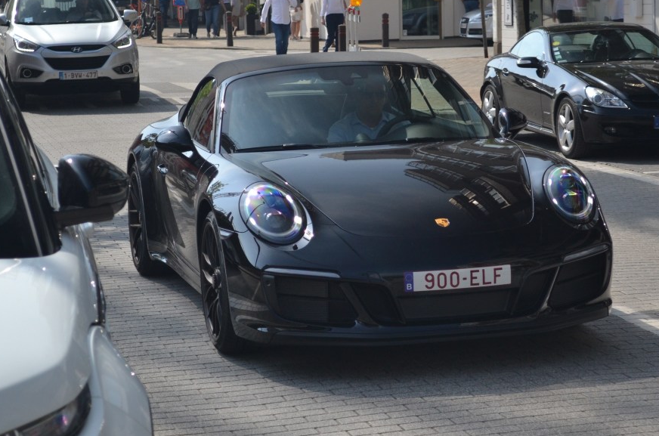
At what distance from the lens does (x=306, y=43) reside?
127 ft

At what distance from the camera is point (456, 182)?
580 centimetres

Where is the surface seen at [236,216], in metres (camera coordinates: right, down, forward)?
(-0.41, -0.01, 5.68)

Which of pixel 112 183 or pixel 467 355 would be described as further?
pixel 467 355

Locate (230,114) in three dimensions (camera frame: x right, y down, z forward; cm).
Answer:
(-51, -53, 663)

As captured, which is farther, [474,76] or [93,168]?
[474,76]

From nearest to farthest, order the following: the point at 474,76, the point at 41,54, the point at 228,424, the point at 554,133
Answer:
the point at 228,424
the point at 554,133
the point at 41,54
the point at 474,76

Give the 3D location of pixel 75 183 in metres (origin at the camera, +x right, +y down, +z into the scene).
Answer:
(-0.69, -0.09, 3.51)

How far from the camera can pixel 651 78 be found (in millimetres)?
13002

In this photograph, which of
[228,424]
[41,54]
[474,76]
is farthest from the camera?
[474,76]

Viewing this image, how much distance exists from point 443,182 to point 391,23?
35452 mm

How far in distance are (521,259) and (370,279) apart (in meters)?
0.66

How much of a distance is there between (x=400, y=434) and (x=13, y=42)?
15426 mm

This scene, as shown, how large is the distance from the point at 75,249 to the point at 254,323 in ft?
7.34

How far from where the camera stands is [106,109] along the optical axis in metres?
19.3

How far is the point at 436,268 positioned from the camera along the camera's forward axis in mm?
5330

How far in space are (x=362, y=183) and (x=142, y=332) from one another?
1.41 meters

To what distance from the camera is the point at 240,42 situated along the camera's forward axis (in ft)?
130

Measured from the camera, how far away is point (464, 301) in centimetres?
539

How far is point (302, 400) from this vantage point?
17.1 ft

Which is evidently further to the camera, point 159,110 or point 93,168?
point 159,110

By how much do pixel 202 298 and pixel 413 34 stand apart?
34952 mm

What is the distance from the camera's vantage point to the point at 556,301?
5578 mm
